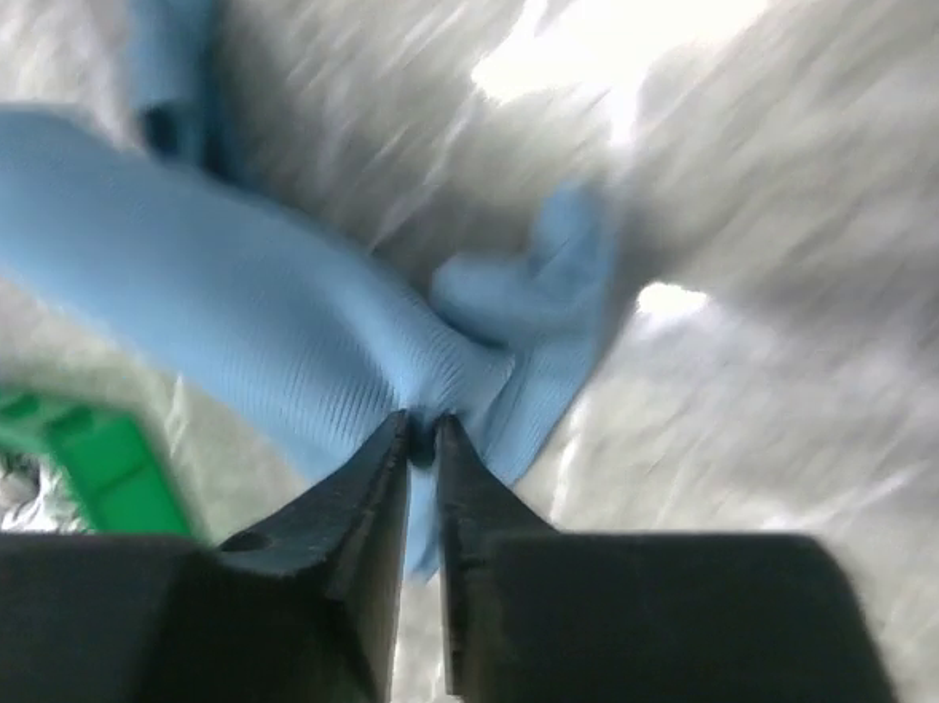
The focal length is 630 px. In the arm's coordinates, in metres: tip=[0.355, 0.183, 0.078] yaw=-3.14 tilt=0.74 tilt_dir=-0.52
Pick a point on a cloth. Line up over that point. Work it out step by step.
Cloth: pixel (217, 279)
Spot straight below the gripper: (477, 384)
Gap right in the picture ~ -0.078 m
Gap up in the picture ~ 0.016 m
Picture right, in the arm's axes = (cos(yaw), sin(yaw)) = (cos(-3.14), sin(-3.14)) = (-1.000, -0.002)
Picture up, in the arm's axes = (-sin(yaw), cos(yaw)) = (0.002, -1.000)
Move = gap right * picture right + gap up * picture up = -0.078 * (-1.000, -0.002) + 0.016 * (0.002, -1.000) = (0.078, -0.016) m
New position = tip + move = (0.355, 0.183) + (0.078, -0.016) = (0.433, 0.167) m
Distance to move = sqrt(0.078**2 + (-0.016)**2) = 0.080 m
Lined up to begin with (within 0.02 m)? 0.080 >= 0.02, so no
